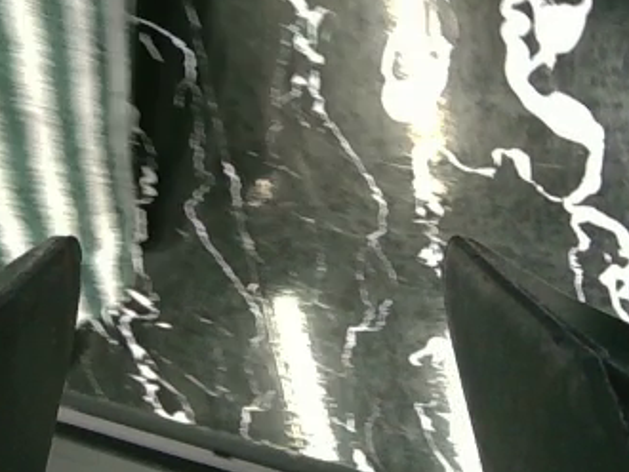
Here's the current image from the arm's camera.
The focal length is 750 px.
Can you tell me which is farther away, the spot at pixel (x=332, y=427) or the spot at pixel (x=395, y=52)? spot at pixel (x=332, y=427)
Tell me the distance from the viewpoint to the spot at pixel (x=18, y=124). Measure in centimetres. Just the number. 23
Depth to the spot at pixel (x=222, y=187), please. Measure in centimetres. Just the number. 29
